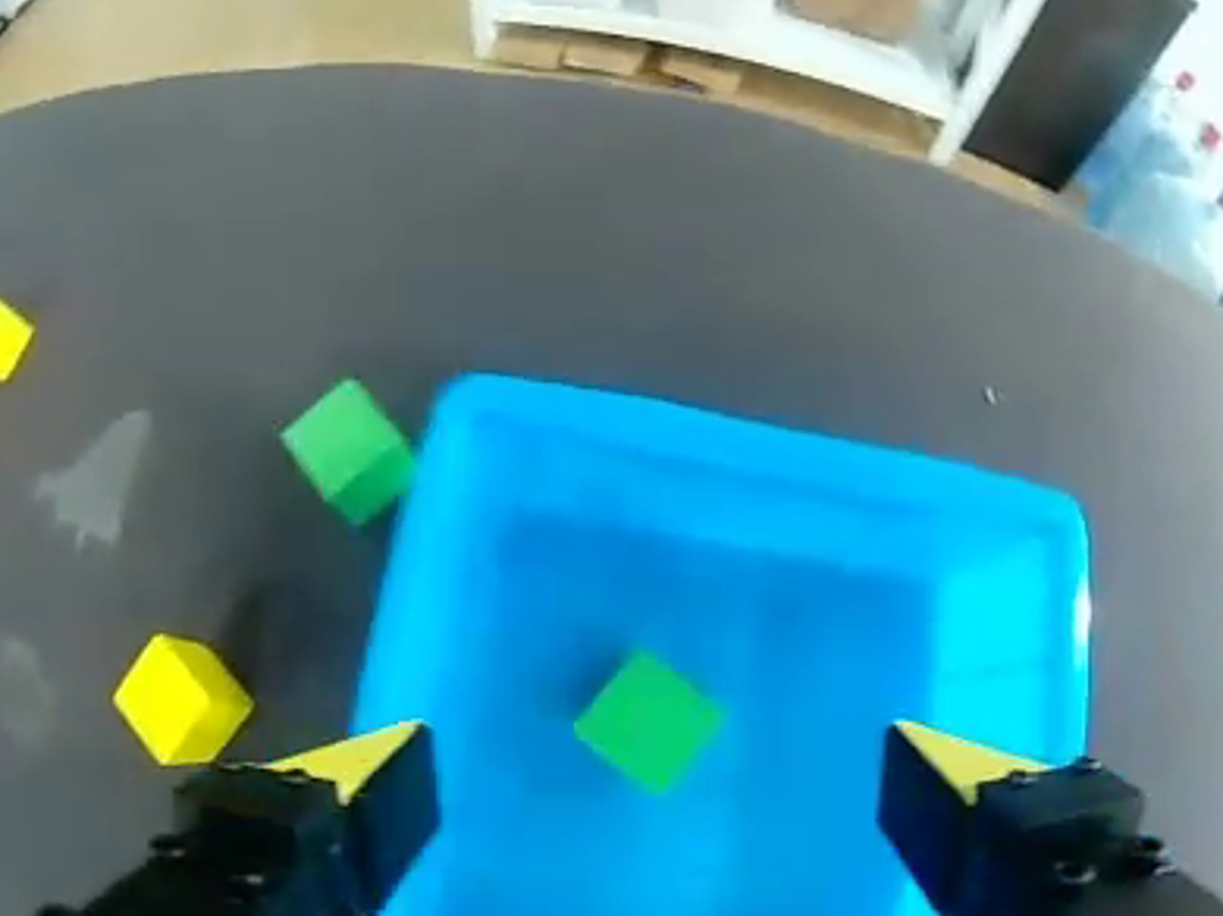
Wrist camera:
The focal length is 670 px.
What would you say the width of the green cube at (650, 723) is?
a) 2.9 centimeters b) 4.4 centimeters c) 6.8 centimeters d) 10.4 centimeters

a)

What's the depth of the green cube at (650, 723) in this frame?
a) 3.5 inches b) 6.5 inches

b)

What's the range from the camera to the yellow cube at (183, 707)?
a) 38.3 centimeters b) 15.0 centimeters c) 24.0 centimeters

b)

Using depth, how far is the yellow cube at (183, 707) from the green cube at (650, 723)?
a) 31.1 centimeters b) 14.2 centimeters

b)

